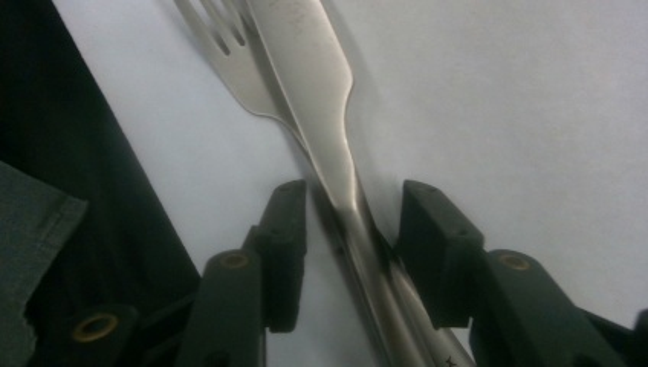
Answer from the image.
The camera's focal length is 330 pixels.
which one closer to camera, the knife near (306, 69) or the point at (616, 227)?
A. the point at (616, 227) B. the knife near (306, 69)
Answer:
B. the knife near (306, 69)
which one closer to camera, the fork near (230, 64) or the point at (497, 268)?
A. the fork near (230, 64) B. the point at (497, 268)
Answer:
B. the point at (497, 268)
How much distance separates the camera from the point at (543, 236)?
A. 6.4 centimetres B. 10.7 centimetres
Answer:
B. 10.7 centimetres
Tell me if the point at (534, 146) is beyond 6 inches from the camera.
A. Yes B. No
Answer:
B. No
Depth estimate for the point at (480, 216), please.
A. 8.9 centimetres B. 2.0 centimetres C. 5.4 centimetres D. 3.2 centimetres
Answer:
A. 8.9 centimetres
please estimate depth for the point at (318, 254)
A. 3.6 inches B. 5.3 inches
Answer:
A. 3.6 inches
